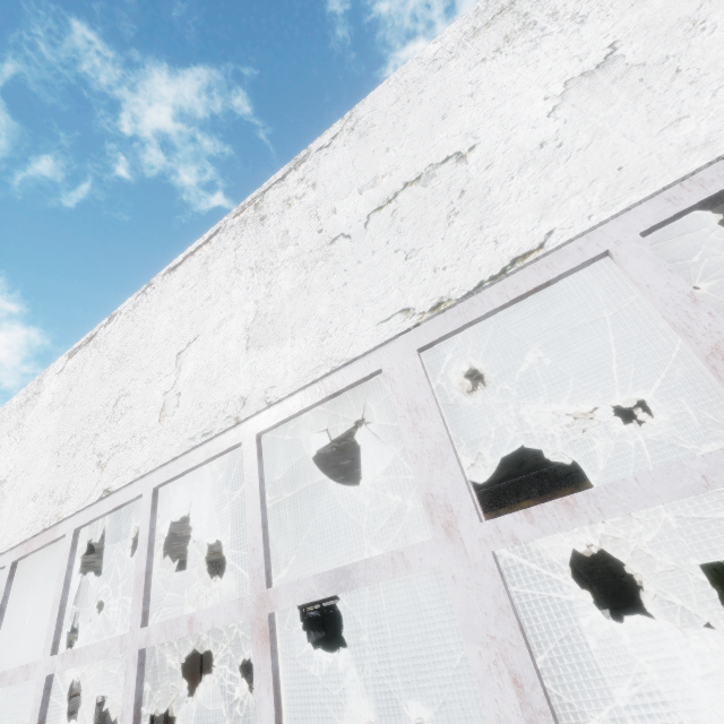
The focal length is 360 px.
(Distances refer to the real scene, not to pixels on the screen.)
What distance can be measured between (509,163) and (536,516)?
2.18 metres

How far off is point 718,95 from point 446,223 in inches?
57.8

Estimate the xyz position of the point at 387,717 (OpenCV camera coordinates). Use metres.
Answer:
(0.91, 12.66, 12.88)

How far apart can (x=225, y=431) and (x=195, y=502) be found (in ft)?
28.3

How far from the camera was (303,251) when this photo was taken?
329 cm

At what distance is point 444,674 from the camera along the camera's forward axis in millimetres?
7020

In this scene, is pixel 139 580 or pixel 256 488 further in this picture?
pixel 139 580

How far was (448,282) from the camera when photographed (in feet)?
7.64

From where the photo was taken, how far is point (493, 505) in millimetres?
18203

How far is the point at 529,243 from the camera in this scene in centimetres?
212

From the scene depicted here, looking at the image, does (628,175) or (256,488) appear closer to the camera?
(628,175)

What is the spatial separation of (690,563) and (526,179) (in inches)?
517

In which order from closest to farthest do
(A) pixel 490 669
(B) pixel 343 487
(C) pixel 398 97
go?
(A) pixel 490 669, (C) pixel 398 97, (B) pixel 343 487

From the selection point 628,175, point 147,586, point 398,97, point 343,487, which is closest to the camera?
point 628,175

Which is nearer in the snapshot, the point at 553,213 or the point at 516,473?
the point at 553,213

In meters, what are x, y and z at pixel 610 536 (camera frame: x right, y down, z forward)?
(10.57, 7.44, 15.41)

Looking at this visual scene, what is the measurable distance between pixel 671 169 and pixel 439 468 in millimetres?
1955

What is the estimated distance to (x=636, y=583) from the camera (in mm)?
14484

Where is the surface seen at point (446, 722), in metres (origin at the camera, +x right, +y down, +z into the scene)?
(1.57, 6.71, 6.74)

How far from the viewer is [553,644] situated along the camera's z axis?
6.34 meters

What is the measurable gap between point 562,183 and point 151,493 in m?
3.97

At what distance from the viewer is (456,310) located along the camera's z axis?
2.26 meters

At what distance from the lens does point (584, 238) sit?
2000mm
